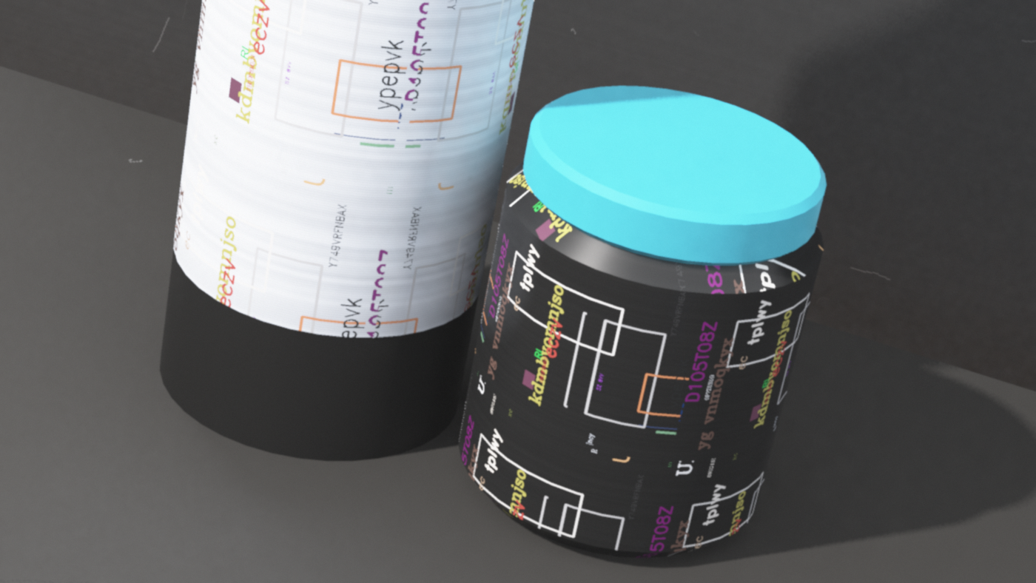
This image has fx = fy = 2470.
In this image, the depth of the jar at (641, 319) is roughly sixty-three centimetres.
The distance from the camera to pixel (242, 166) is sixty-five centimetres.
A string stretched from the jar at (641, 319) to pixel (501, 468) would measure seven centimetres.
